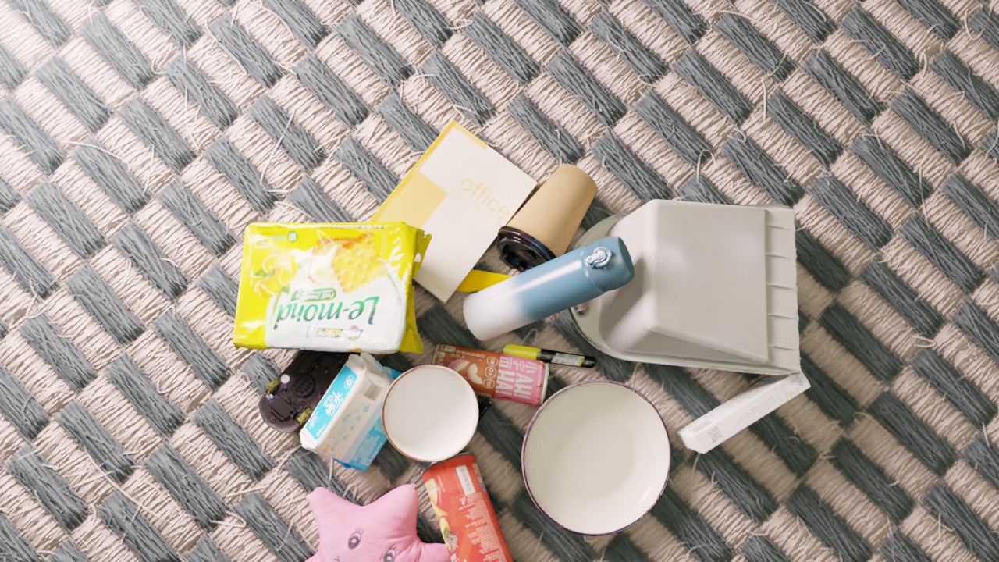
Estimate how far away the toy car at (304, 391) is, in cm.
91.8
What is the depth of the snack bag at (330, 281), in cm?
87.6
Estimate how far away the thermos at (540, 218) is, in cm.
92.5
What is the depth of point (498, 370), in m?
0.88
